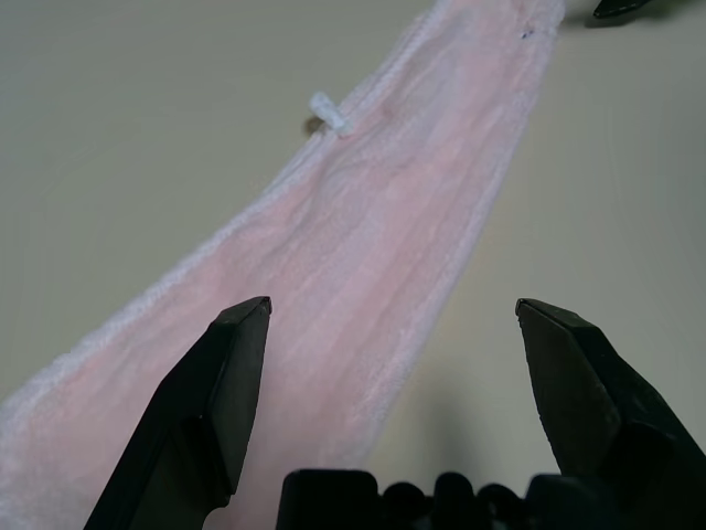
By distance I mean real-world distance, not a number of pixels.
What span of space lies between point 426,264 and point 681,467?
0.486ft

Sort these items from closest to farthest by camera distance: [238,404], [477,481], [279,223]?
[238,404], [477,481], [279,223]

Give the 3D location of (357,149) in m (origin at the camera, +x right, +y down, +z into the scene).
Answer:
(0.003, -0.075, 0.268)

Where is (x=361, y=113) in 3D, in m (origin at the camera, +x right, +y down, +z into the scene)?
(0.005, -0.107, 0.295)

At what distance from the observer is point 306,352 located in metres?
0.189

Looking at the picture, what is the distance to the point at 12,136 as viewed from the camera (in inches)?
11.45

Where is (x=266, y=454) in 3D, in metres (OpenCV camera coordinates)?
(-0.033, 0.070, 0.165)

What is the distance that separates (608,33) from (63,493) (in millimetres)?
480

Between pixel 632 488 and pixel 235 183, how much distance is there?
235 millimetres

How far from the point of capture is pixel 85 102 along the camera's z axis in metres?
0.316

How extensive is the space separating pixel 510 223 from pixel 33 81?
0.372m

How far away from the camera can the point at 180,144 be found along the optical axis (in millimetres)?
282

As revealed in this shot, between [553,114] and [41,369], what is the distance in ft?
1.086

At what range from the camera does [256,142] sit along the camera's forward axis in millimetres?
281

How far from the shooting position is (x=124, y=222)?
0.787 feet

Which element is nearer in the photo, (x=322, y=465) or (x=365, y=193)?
(x=322, y=465)

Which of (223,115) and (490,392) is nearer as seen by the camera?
(490,392)

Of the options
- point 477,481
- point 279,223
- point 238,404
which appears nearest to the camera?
point 238,404

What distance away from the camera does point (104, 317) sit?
0.203 m

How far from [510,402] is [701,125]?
9.88 inches

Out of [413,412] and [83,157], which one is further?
[83,157]

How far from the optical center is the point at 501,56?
342 millimetres

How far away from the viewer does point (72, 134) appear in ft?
0.956
